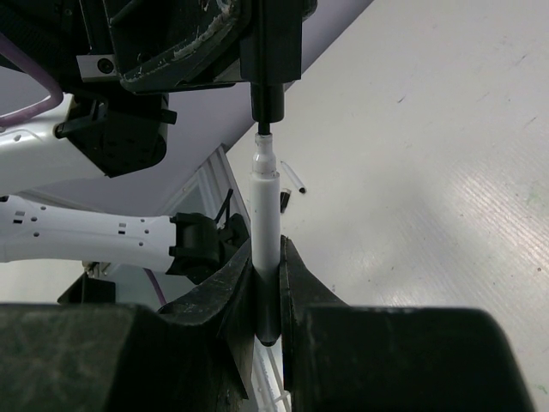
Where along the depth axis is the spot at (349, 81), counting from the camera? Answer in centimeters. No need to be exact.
56 cm
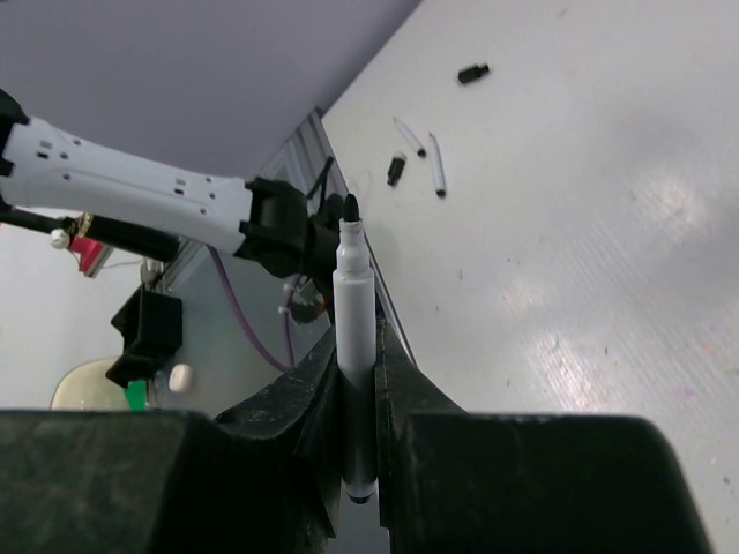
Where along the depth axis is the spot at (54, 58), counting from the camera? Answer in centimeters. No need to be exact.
56 cm
